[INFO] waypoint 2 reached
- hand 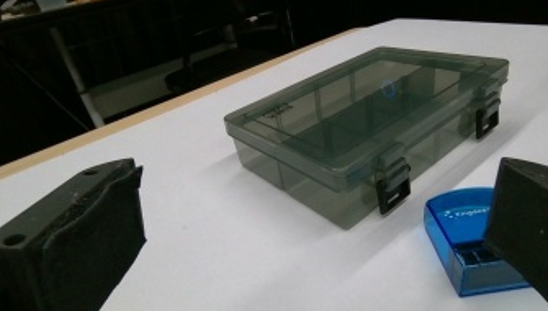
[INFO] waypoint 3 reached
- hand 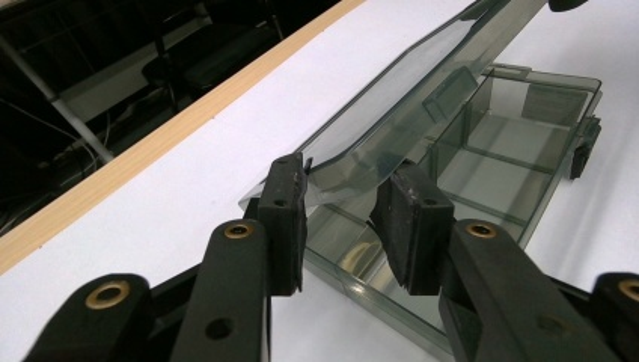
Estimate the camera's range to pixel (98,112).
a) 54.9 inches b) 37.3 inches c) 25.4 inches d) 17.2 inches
a
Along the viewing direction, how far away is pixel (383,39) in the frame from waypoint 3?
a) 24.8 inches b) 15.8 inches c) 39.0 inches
b
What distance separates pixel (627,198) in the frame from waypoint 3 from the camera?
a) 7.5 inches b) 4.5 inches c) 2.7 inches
a
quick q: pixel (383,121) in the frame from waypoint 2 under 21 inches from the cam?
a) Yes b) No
a
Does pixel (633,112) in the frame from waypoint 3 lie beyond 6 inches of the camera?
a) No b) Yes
b
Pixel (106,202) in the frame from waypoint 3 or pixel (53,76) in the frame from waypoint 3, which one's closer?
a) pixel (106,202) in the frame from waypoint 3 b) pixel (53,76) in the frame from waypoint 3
a
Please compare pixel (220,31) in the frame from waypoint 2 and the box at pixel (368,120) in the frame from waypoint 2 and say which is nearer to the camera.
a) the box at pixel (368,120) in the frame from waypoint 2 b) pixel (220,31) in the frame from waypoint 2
a
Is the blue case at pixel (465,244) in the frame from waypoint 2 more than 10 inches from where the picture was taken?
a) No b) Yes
a
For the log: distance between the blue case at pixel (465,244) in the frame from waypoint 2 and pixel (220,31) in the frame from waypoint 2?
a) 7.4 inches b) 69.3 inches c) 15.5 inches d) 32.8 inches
b
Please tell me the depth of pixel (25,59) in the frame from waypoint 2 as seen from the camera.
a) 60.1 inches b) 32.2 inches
a
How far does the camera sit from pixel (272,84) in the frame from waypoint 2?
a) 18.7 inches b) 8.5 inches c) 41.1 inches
a
